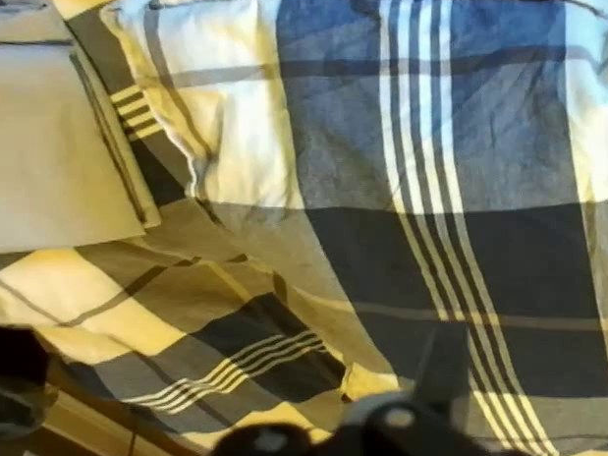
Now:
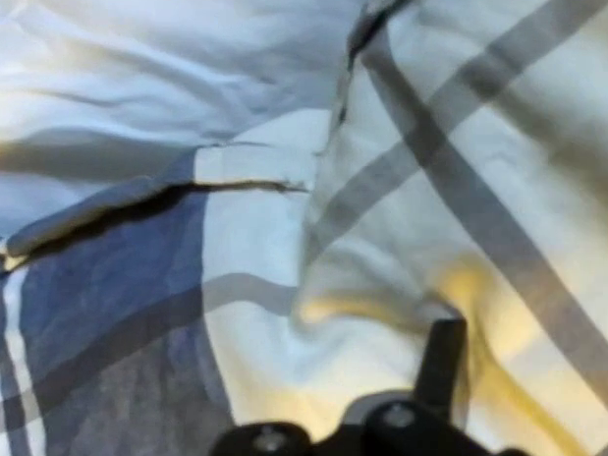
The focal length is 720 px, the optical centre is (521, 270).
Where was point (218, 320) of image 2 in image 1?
[570, 65]
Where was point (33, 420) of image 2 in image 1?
[446, 75]
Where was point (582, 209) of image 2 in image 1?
out of view
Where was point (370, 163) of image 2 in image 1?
out of view
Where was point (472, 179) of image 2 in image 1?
out of view
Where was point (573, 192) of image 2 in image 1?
out of view
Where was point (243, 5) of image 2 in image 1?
out of view
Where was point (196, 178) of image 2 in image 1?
out of view
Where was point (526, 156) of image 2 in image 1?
out of view
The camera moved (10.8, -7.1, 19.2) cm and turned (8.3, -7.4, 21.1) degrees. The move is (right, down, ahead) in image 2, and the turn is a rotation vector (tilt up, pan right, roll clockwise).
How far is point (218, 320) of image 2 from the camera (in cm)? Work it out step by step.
In image 1: (570, 65)
Lens distortion: small
Without the rotation = (570, 65) rotated by (-8.3, 7.4, -21.1) degrees = (602, 150)
Shift in x = 602 - 218 = 384 px
Pixels from centre = 602 - 521 = 81 px
Depth = (focal length * move right - pixels from centre * move ahead) / shift = (720 * 10.8 - 81 * 19.2) / 384 = (7776 - 1555.2) / 384 = 6220.8 / 384 = 16.2 cm
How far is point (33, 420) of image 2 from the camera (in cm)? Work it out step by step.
In image 1: (446, 75)
Lens distortion: small
Without the rotation = (446, 75) rotated by (-8.3, 7.4, -21.1) degrees = (494, 204)
Shift in x = 494 - 33 = 461 px
Pixels from centre = 494 - 521 = -27 px
Depth = (focal length * move right - pixels from centre * move ahead) / shift = (720 * 10.8 - (-27) * 19.2) / 461 = (7776 - (-518.4)) / 461 = 8294.4 / 461 = 18.0 cm
